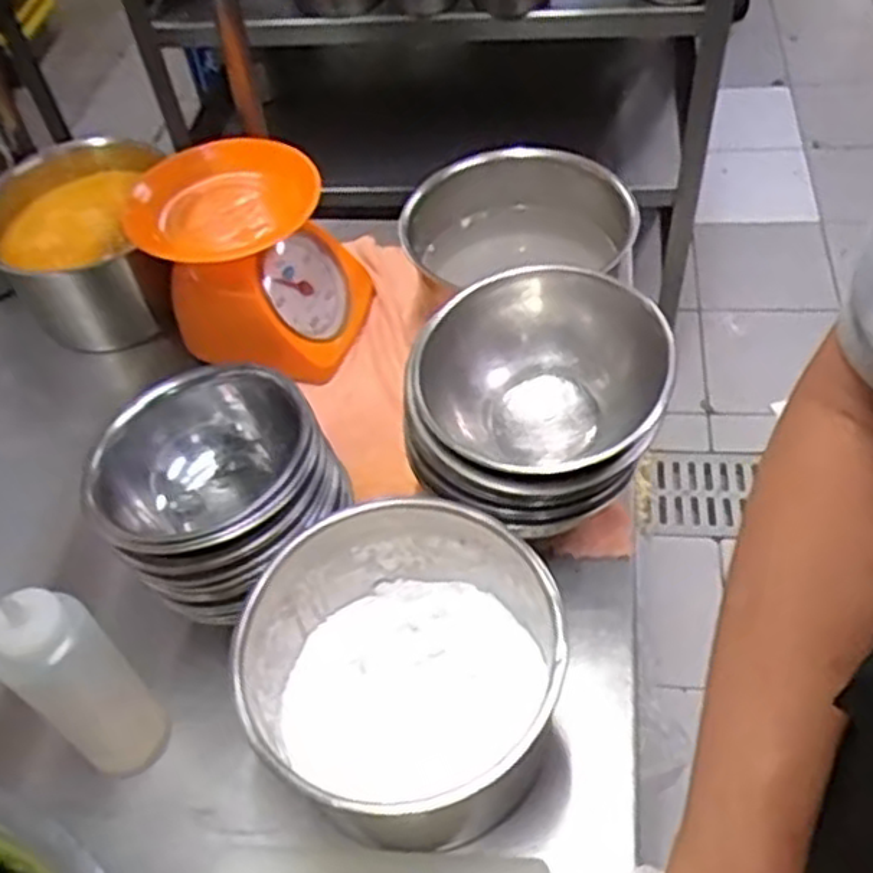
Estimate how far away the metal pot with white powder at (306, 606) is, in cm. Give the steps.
Edges: (401, 496), (401, 851)
True size ~ 22.8 cm
Apparent size = 851 - 496 = 355 px
Focal length ~ 910 px
Depth = focal length * true size / apparent size = 910 * 22.8 / 355 = 58.4 cm
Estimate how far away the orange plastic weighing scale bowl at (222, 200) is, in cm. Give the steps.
Edges: (124, 231), (319, 172)
True size ~ 17.8 cm
Apparent size = sqrt((319 - 124)**2 + (231 - 172)**2) = 204 px
Depth = focal length * true size / apparent size = 910 * 17.8 / 204 = 79.4 cm
